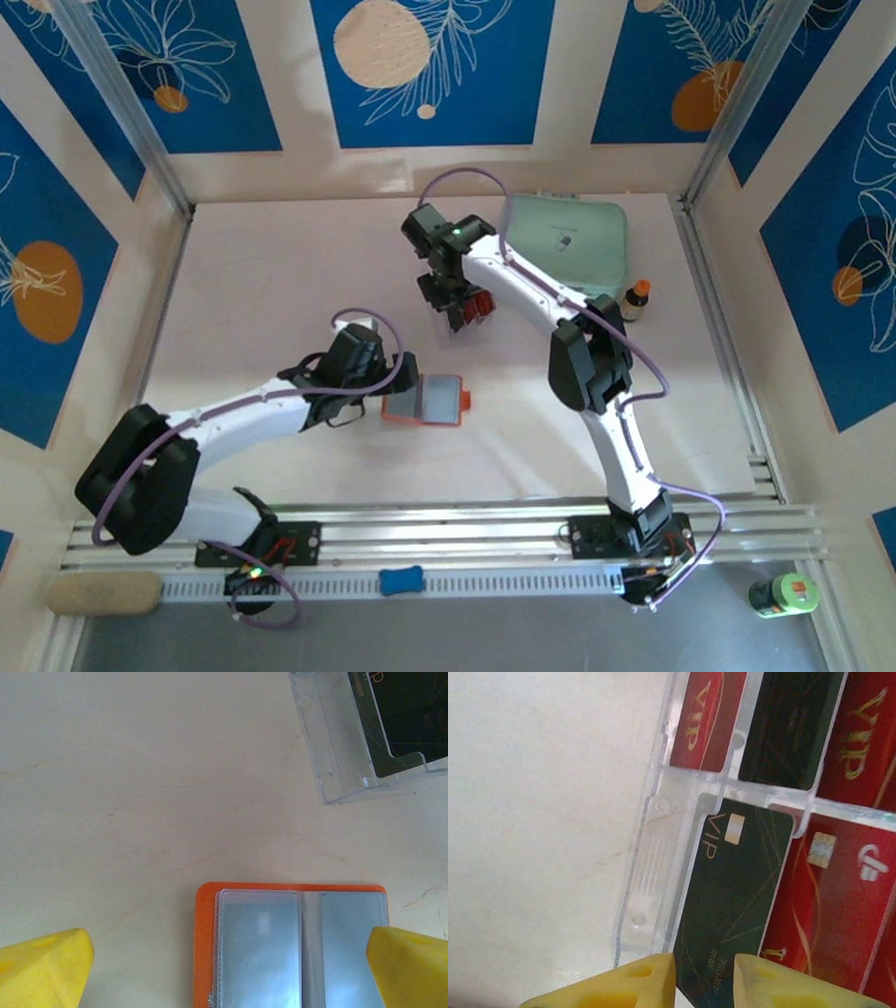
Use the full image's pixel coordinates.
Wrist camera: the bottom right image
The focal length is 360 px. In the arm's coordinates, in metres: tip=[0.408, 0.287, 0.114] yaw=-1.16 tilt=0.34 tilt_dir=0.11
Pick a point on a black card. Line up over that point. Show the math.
Black card: pixel (730, 915)
Going straight down, the gripper lands at: (691, 904)
Offset right in the image ≈ 0.013 m
Offset up in the image ≈ 0.001 m
Image right, in the arm's axes = (cos(yaw), sin(yaw)) = (cos(-1.16), sin(-1.16)) = (0.399, -0.917)
Image up, in the arm's axes = (-sin(yaw), cos(yaw)) = (0.917, 0.399)
Move = offset right × image right + offset up × image up = 0.013 × (0.399, -0.917) + 0.001 × (0.917, 0.399) = (0.006, -0.012) m
Target = tip + move = (0.408, 0.287) + (0.006, -0.012) = (0.414, 0.275) m
Length of the move = √(0.006² + (-0.012)²) = 0.013 m
Lined up before the move (within 0.02 m)? 0.013 < 0.02, so yes
